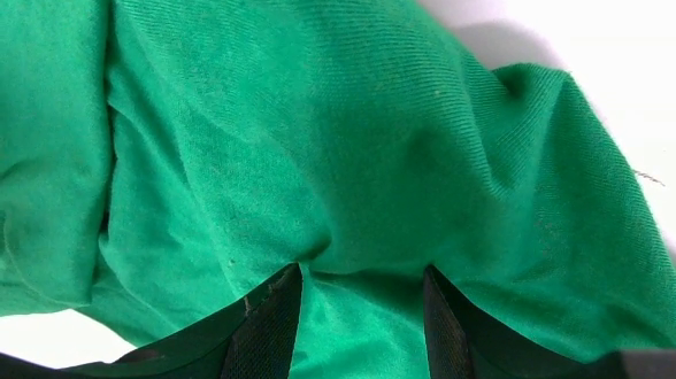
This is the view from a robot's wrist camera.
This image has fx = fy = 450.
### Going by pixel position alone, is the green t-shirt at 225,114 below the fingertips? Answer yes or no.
No.

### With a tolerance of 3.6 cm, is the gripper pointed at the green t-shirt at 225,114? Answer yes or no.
no

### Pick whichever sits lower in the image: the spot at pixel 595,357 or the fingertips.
In the image, the spot at pixel 595,357 appears lower than the fingertips.

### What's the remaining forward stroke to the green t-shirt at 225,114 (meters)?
The green t-shirt at 225,114 is 0.02 m ahead.

